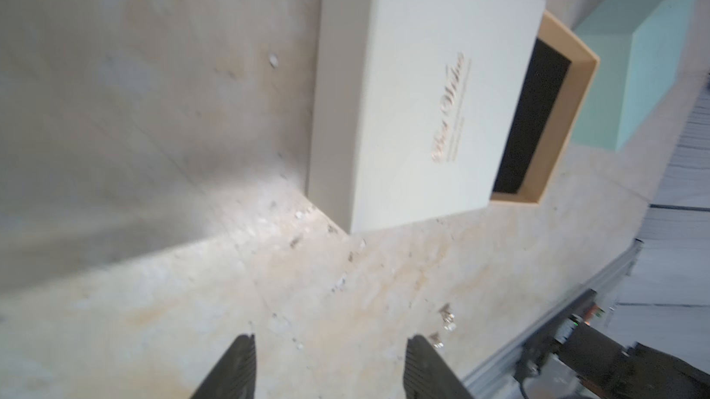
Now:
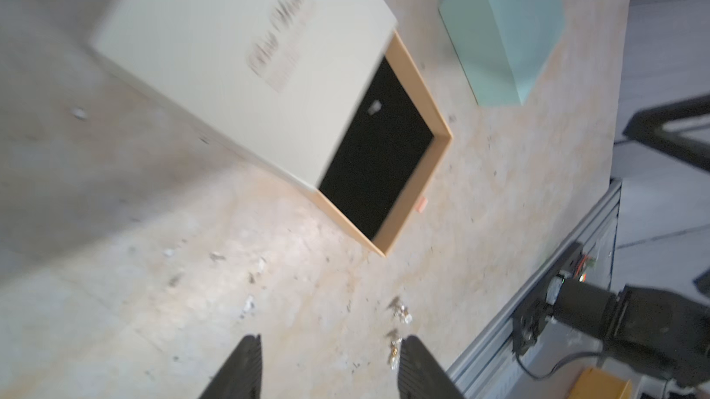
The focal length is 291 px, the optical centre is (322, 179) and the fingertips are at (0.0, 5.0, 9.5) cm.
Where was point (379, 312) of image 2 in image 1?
[431, 314]
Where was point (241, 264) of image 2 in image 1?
[347, 241]
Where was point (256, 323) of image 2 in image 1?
[341, 300]
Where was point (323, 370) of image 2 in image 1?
[375, 355]
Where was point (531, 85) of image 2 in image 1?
[628, 135]
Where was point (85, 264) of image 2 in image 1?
[236, 208]
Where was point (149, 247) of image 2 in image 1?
[286, 206]
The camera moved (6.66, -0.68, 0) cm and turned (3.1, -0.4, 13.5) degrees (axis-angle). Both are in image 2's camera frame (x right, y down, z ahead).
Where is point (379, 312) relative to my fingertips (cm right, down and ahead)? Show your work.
Same point in image 1: (431, 314)
Lens distortion: small
Without the rotation = (431, 314) rotated by (-3.1, 0.4, -13.5) degrees = (467, 303)
Parallax in x = 467 - 379 = 88 px
Pixels from centre = 467 - 322 = 145 px
Depth = (focal length * move right - pixels from centre * move ahead) / parallax = (291 * 6.66 - 145 * 0) / 88 = (1938.06 - 0) / 88 = 1938.06 / 88 = 22.0 cm
Right of the camera ≈ 4.3 cm
Down from the camera ≈ 9.4 cm
Offset = (right, down, depth) - fingertips = (4.3, 9.4, 22.0) - (0.0, 5.0, 9.5) = (4.3, 4.4, 12.5) cm
Between the fingers? no
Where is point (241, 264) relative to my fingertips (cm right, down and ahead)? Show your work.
Same point in image 1: (347, 241)
Lens distortion: small
Without the rotation = (347, 241) rotated by (-3.1, 0.4, -13.5) degrees = (365, 250)
Parallax in x = 365 - 241 = 124 px
Pixels from centre = 365 - 322 = 43 px
Depth = (focal length * move right - pixels from centre * move ahead) / parallax = (291 * 6.66 - 43 * 0) / 124 = (1938.06 - 0) / 124 = 1938.06 / 124 = 15.6 cm
Right of the camera ≈ -4.4 cm
Down from the camera ≈ 4.3 cm
Offset = (right, down, depth) - fingertips = (-4.4, 4.3, 15.6) - (0.0, 5.0, 9.5) = (-4.4, -0.7, 6.1) cm
Between the fingers? no
